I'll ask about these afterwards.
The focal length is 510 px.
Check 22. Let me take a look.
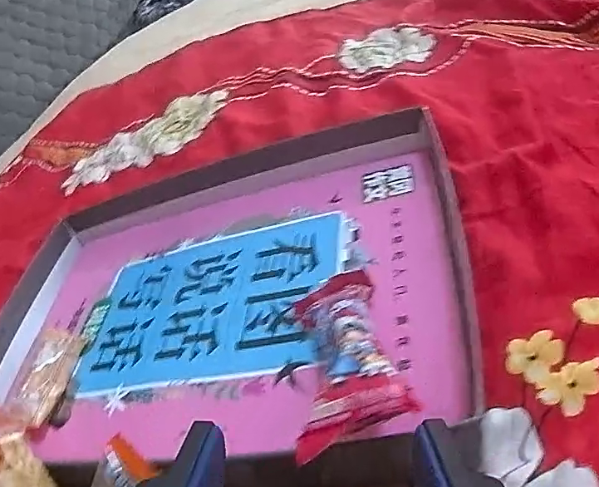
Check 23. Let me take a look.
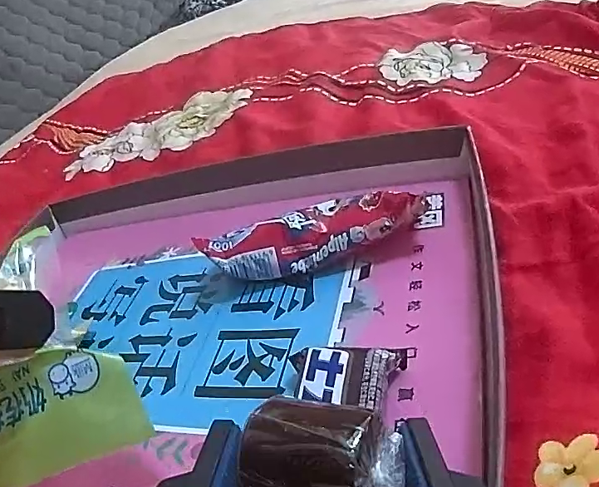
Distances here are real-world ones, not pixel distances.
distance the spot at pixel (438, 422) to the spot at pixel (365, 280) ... 84 mm
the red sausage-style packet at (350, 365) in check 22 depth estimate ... 157 mm
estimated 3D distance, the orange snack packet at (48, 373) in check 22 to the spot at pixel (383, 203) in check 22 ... 224 mm
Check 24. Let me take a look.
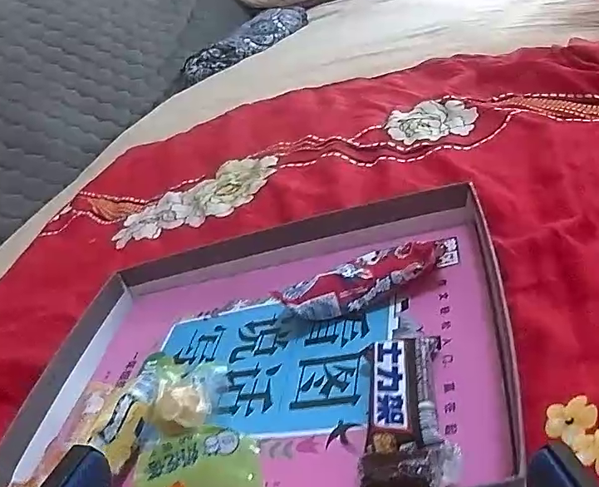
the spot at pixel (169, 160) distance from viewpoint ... 702 mm
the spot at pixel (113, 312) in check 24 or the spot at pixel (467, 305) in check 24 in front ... the spot at pixel (467, 305) in check 24
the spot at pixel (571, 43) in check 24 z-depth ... 444 mm
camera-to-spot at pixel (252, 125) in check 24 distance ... 681 mm
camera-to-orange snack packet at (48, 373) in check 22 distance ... 272 mm
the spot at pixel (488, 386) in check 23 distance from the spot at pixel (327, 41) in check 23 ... 484 mm
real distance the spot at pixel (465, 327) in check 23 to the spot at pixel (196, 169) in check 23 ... 198 mm
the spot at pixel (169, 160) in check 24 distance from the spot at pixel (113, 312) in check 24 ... 344 mm
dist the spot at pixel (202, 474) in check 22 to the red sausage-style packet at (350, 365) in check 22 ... 72 mm
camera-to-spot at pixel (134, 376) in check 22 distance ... 261 mm
